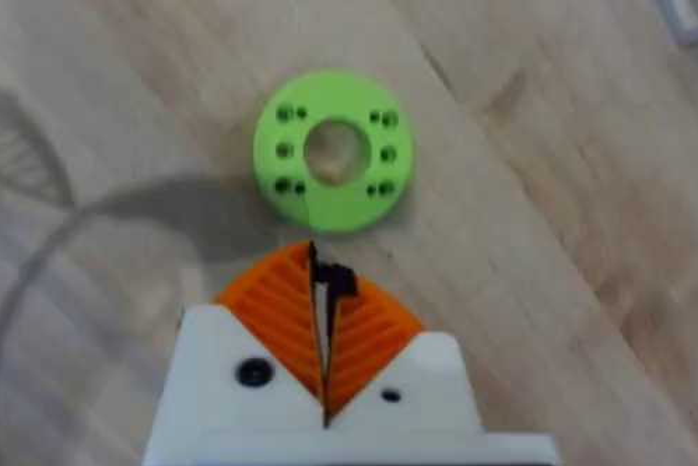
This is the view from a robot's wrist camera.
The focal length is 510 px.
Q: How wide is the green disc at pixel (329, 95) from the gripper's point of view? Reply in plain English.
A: It measures about 86 mm.
